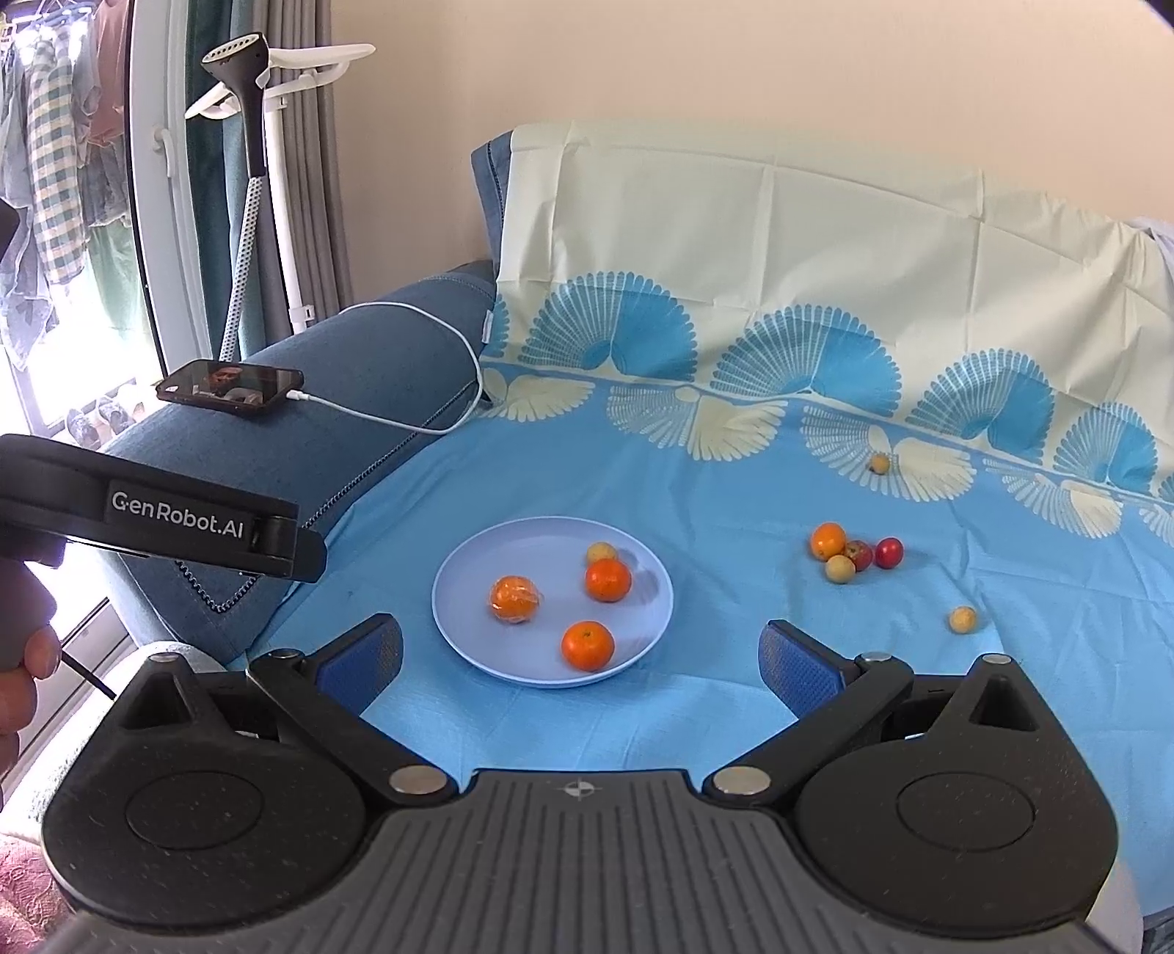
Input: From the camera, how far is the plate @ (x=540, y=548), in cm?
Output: Roughly 50.6 cm from the viewpoint.
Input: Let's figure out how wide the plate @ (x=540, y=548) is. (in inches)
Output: 7.6 in or so.
